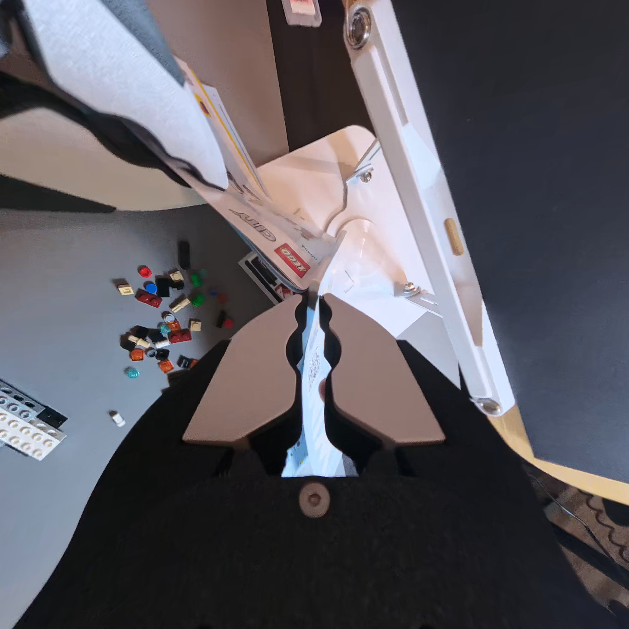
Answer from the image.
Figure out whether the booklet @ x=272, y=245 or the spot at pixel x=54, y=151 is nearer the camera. spot at pixel x=54, y=151
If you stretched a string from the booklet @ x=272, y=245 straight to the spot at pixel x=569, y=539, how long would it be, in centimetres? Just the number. 242.1
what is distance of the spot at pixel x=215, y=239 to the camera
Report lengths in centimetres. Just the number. 23.5
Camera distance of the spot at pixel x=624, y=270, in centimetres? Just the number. 9.4
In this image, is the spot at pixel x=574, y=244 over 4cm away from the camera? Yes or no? yes
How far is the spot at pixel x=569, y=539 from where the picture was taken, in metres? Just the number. 1.515
